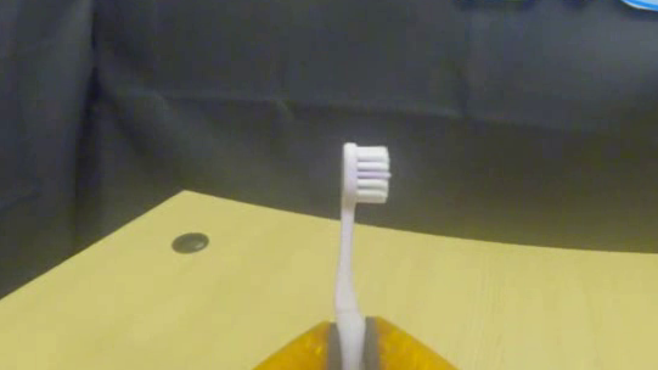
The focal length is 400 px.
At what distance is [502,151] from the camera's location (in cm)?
49.9

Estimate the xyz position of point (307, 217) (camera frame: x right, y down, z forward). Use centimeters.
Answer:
(-3.4, 5.7, 63.3)

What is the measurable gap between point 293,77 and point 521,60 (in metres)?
0.334

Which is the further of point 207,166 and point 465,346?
point 207,166

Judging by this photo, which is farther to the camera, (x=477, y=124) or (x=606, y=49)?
(x=477, y=124)

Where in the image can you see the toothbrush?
(348, 284)

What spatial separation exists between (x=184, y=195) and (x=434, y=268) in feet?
1.670

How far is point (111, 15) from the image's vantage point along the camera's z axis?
0.707 meters

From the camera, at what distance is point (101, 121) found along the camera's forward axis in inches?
32.56

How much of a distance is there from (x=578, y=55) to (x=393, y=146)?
29.7 cm

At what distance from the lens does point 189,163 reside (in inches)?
30.77

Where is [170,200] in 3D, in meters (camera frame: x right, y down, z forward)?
(-0.304, 0.032, 0.731)

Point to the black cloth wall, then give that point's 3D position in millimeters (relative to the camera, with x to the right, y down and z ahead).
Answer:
(421,74), at (124, -168, 511)

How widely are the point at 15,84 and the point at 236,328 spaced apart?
0.717 metres

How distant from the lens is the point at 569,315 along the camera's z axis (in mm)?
358

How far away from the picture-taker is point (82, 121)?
778 millimetres

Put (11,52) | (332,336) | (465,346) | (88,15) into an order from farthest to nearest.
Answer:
(88,15), (11,52), (465,346), (332,336)

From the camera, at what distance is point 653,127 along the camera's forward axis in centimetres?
37.8

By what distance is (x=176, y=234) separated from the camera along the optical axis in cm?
58.9
